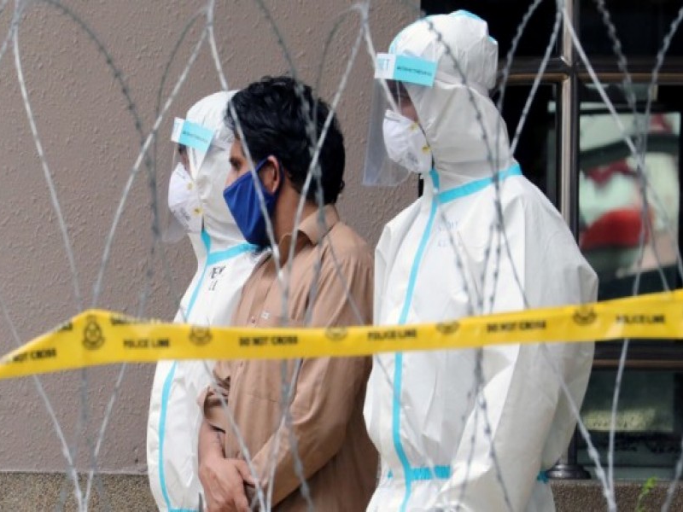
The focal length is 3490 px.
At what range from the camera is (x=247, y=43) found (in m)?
11.6

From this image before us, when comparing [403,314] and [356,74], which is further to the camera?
[356,74]

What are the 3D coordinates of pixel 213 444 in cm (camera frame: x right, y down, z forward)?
(-31, 45, 838)

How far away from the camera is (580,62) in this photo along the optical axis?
36.8 feet

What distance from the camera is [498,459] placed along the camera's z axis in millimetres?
6632

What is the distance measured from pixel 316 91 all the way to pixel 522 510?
905 millimetres

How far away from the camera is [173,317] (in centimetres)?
1145

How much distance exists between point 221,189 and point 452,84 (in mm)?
2200

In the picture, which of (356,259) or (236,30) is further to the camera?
(236,30)

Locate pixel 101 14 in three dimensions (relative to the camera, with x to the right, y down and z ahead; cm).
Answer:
(-80, -81, 1167)

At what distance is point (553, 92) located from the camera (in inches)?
449

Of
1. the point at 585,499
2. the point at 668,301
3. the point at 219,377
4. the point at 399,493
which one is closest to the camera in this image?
the point at 668,301

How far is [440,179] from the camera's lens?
750 cm

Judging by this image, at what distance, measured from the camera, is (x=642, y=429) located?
37.3ft

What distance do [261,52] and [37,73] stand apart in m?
0.79

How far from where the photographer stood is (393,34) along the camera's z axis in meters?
11.5

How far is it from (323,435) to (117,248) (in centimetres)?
404

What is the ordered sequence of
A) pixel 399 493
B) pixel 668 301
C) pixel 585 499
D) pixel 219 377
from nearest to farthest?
1. pixel 668 301
2. pixel 399 493
3. pixel 219 377
4. pixel 585 499

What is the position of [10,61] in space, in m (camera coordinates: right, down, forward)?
(-1.10, -0.65, 11.64)

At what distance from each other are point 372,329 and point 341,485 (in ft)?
8.79

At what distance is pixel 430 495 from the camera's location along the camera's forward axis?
690cm

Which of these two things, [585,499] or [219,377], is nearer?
[219,377]

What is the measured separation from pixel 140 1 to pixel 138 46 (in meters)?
0.15
